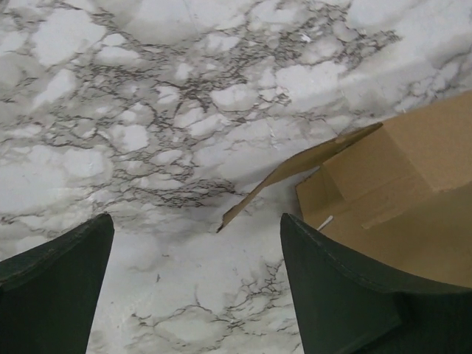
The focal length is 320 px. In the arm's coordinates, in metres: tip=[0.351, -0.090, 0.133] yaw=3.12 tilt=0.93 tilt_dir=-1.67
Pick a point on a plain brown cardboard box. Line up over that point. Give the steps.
Plain brown cardboard box: at (413, 188)
Going straight down, the gripper lands at: (186, 211)
Gap right in the image ≈ 0.111 m
Gap up in the image ≈ 0.015 m
Image right, in the arm's axes = (cos(yaw), sin(yaw)) = (cos(3.12), sin(3.12)) = (-1.000, 0.022)
Image up, in the arm's axes = (-sin(yaw), cos(yaw)) = (-0.022, -1.000)
Move = gap right · image right + gap up · image up = 0.111 · (-1.000, 0.022) + 0.015 · (-0.022, -1.000) = (-0.111, -0.013) m
New position = tip + move = (0.351, -0.090) + (-0.111, -0.013) = (0.240, -0.103) m
Length of the move = √((-0.111)² + (-0.013)²) = 0.112 m
Already lined up (within 0.02 m)? 0.112 ≥ 0.02, so no
